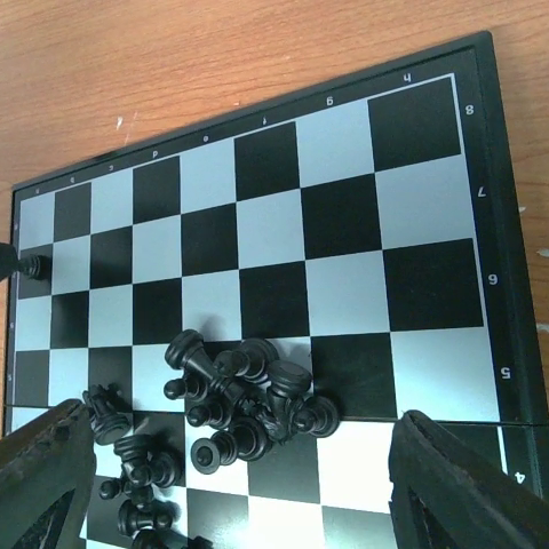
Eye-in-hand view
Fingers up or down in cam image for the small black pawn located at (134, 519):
Down
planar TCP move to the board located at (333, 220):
3.5 cm right; 0.7 cm up
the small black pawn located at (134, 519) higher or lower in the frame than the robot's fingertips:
Lower
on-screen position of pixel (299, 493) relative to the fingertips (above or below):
Below
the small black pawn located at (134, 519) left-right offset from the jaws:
4.9 cm left
